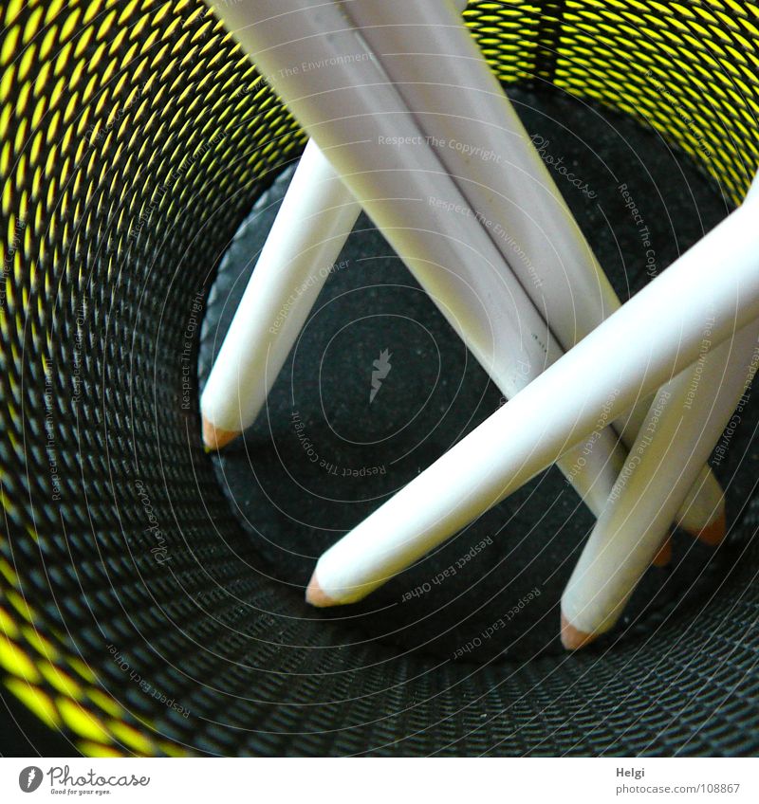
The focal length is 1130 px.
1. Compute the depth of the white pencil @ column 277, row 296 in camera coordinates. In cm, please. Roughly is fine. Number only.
16
